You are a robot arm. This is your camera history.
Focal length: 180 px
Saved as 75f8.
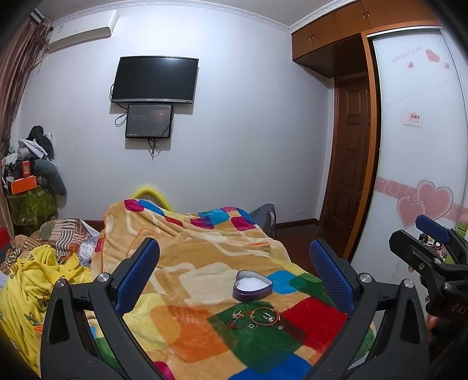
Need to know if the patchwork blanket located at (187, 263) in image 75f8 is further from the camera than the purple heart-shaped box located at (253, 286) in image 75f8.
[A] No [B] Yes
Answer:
B
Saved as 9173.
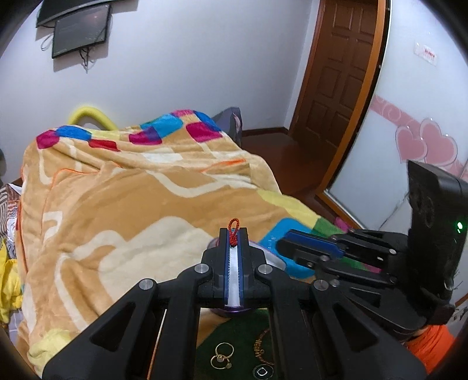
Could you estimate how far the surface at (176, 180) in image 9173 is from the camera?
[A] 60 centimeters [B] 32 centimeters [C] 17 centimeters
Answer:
B
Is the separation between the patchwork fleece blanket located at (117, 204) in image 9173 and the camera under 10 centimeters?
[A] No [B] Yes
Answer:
A
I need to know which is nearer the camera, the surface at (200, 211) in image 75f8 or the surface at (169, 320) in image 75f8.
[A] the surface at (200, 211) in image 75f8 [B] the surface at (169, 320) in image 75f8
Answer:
B
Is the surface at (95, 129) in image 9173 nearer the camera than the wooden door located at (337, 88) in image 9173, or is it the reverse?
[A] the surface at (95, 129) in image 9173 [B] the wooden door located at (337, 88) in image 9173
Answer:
A
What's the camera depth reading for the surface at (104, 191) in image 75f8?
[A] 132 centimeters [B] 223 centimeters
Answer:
A
